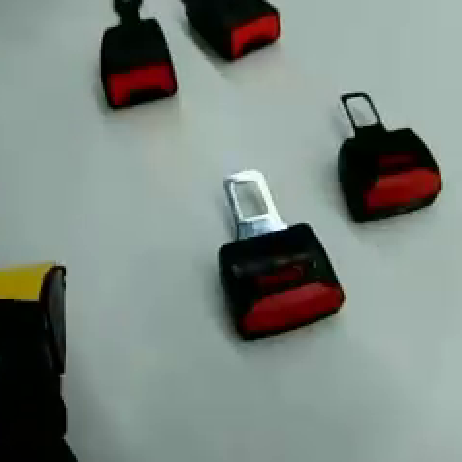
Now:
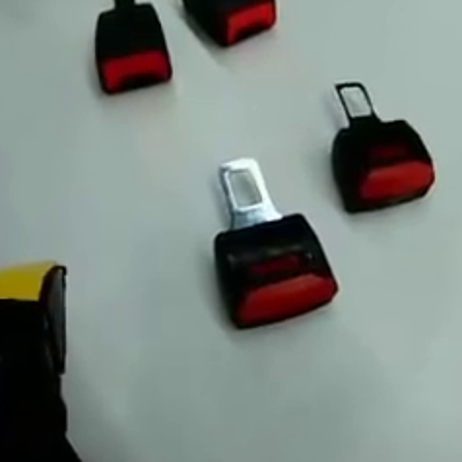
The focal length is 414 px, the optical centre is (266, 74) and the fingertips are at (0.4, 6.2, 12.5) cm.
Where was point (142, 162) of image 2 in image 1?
[149, 175]
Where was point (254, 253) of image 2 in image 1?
[260, 263]
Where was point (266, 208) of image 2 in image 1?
[272, 219]
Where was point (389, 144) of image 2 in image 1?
[395, 153]
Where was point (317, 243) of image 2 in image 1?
[323, 253]
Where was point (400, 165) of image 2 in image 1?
[407, 174]
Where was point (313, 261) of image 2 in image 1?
[319, 270]
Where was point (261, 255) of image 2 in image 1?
[266, 265]
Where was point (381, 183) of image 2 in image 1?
[387, 192]
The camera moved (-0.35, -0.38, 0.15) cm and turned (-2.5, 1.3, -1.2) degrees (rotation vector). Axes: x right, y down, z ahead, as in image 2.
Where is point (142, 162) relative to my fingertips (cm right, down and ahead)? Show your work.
Same point in image 1: (149, 175)
Lens distortion: small
With the camera's turn undone = (149, 175) rotated by (2.5, -1.3, 1.2) degrees = (138, 154)
Shift in y = 154 − 162 = -8 px, too small to triangulate
Depth by eye ≈ 23.8 cm
Right of the camera ≈ -7.5 cm
Down from the camera ≈ 5.3 cm
From the fingertips = (right, down, depth) − fingertips = (-7.5, 5.3, 23.8) − (0.4, 6.2, 12.5) = (-7.9, -0.9, 11.3) cm
If I closed now, would that point be between the fingertips? no
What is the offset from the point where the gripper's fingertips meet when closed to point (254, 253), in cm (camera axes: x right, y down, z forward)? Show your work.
Same point in image 1: (260, 263)
Lens distortion: too large to triangulate
Depth by eye ≈ 18.0 cm
Right of the camera ≈ -0.6 cm
Down from the camera ≈ 8.3 cm
From the fingertips = (right, down, depth) − fingertips = (-0.6, 8.3, 18.0) − (0.4, 6.2, 12.5) = (-1.0, 2.1, 5.5) cm
If I closed now, would that point be between the fingertips? no
